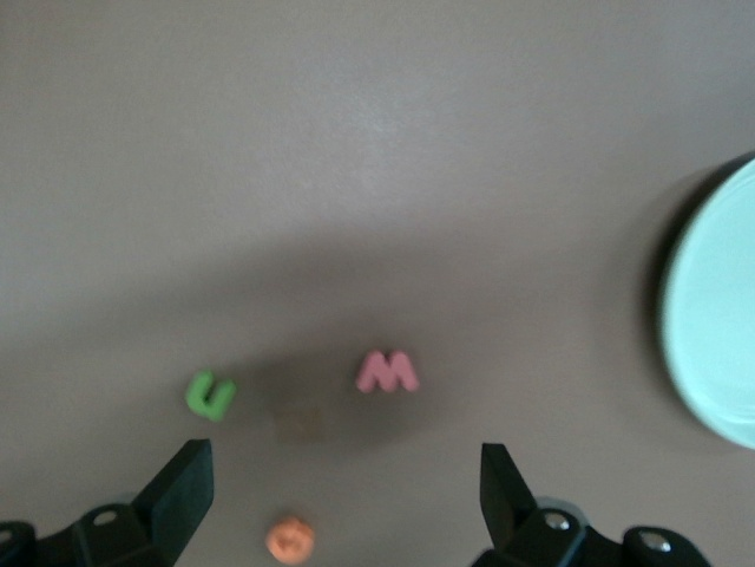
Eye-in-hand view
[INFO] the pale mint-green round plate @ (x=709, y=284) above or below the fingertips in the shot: above
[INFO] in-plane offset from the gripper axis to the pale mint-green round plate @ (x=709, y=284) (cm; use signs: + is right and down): (22.1, -4.6)
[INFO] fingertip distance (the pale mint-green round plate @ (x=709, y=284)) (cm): 26.0
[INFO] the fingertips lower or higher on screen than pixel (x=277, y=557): higher
